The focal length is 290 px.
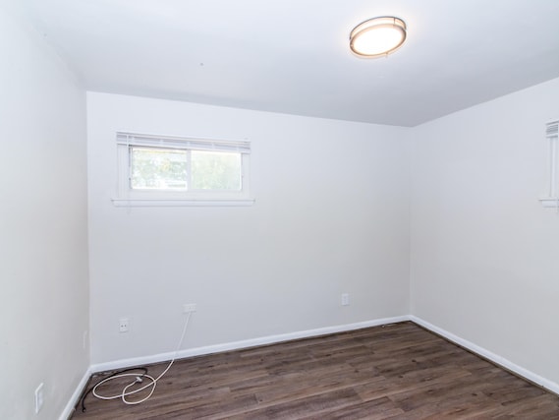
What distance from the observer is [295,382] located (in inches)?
90.6

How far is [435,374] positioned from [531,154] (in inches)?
76.5

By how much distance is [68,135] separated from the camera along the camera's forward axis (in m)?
2.04

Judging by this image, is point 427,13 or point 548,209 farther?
point 548,209

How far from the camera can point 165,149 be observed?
2.67m

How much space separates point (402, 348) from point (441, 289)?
79cm

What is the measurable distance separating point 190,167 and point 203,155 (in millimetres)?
173

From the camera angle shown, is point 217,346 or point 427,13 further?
point 217,346

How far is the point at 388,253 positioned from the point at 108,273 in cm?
288

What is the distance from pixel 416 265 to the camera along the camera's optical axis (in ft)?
11.2

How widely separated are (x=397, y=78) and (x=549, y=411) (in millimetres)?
2533

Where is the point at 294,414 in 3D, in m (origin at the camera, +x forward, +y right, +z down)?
(1.93, 0.10, 1.37)

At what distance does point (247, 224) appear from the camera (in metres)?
2.86

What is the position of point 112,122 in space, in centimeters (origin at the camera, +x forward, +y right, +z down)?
(250, -140, -73)

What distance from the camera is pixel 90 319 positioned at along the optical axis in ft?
8.09

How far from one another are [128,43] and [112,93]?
2.94ft

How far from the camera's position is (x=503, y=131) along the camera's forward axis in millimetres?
2441

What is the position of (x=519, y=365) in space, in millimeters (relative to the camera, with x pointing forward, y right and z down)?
(2315, 1984, 1283)

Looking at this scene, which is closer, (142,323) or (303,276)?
(142,323)

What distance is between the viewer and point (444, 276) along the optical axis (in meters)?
3.03

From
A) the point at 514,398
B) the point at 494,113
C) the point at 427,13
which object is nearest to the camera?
the point at 427,13

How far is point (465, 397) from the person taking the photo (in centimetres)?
205

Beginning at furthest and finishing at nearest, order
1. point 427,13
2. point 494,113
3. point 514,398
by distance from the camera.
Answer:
point 494,113 > point 514,398 > point 427,13
